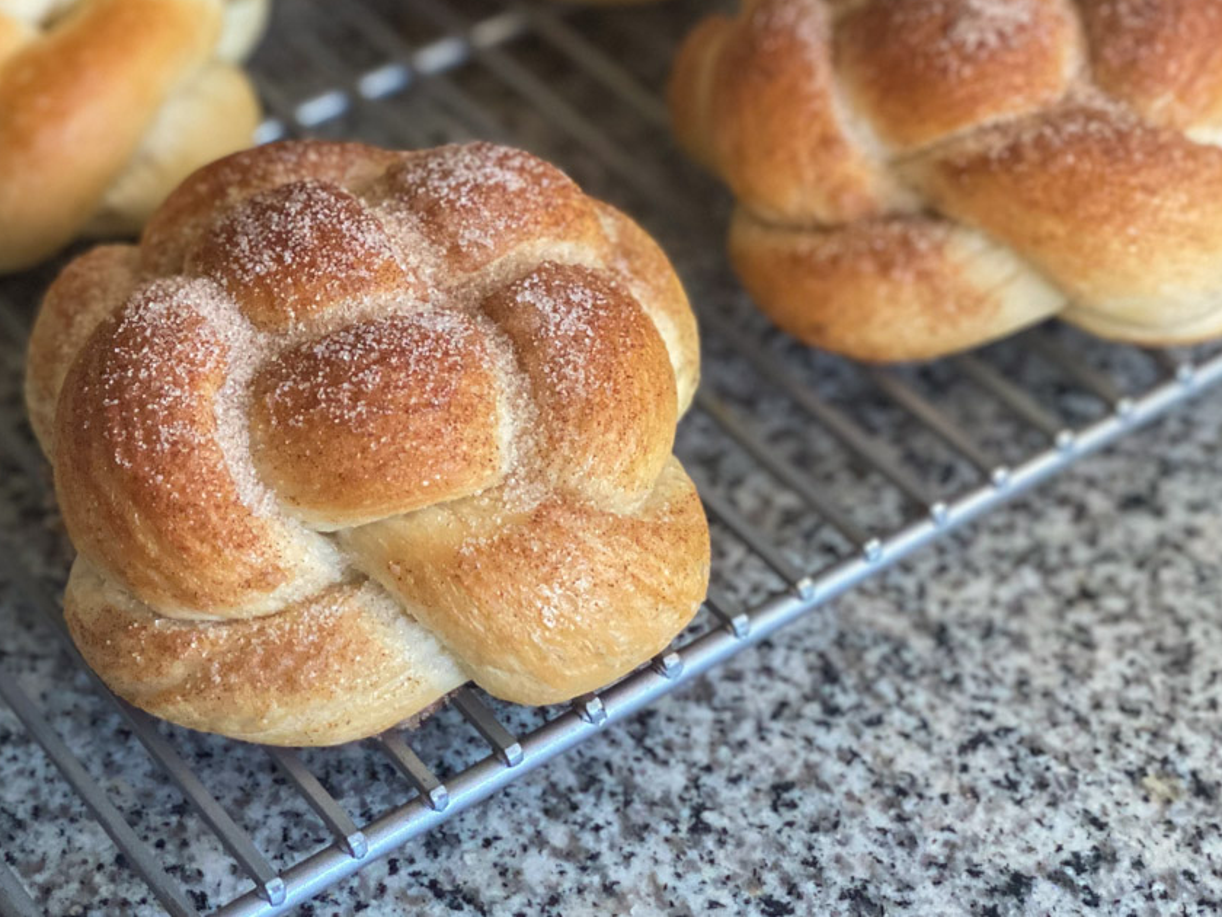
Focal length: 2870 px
Operator: Would you say the pale knotted roll seen at (371, 443) lies more than 70 cm from where the camera is? Write 1 for yes and 0 for no.
Robot: 0
Operator: Estimate how far from the lens point (93, 176) is. Round it.
Robot: That's 51 cm.
Operator: Which has the lower depth value, point (200, 536) or point (130, 41)?
Robot: Closer: point (200, 536)
Operator: What is the depth value of point (3, 582)? Round it.
Robot: It's 49 cm away.
Operator: What's the distance between the pale knotted roll seen at (371, 443) and point (130, 41)? Round it.
Robot: They're about 12 cm apart.
